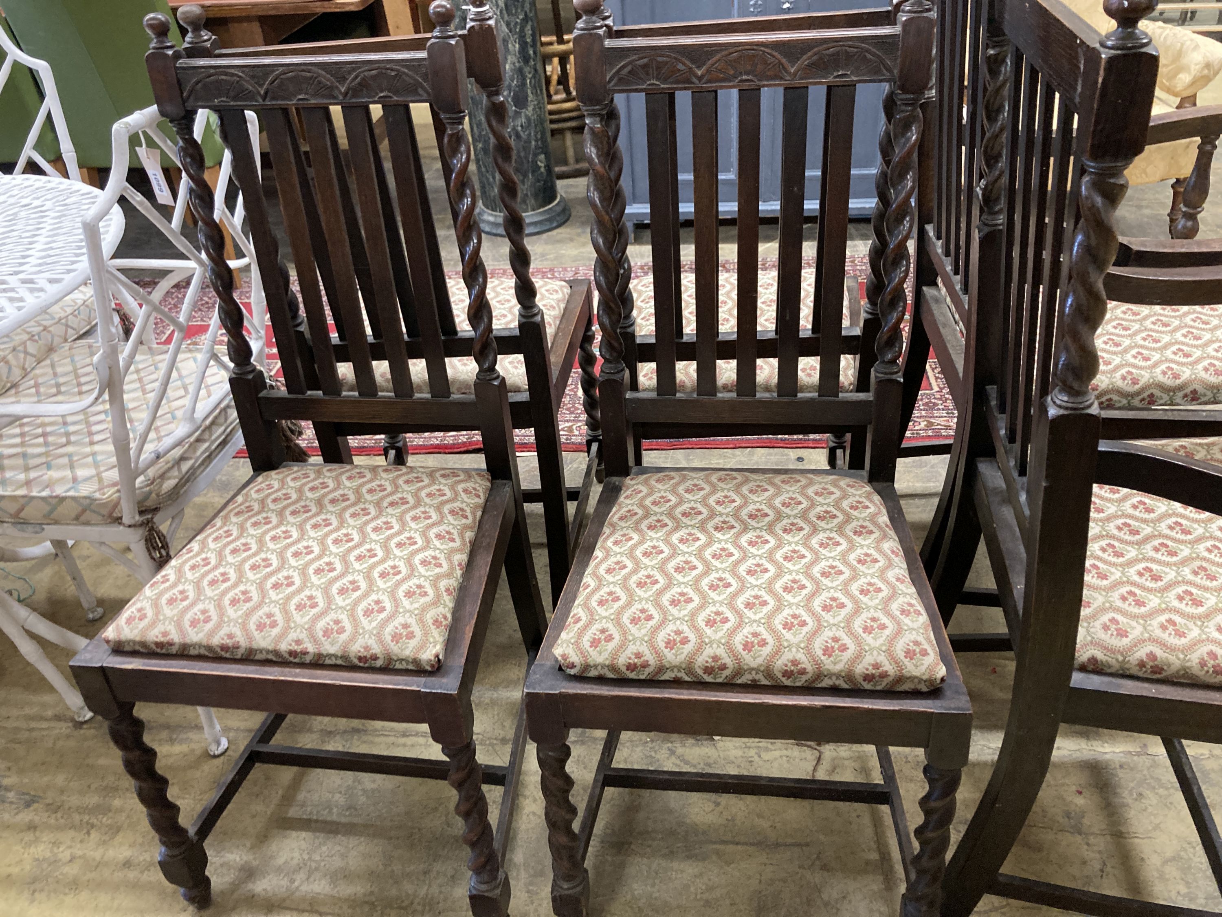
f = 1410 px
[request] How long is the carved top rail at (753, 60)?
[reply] 0.31 meters
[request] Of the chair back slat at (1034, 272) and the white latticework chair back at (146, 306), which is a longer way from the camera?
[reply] the white latticework chair back
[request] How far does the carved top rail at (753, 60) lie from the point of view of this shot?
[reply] 1.50 meters
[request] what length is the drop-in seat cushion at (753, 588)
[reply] 0.36 meters
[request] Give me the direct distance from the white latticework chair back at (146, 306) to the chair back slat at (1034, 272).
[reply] 1.07 meters
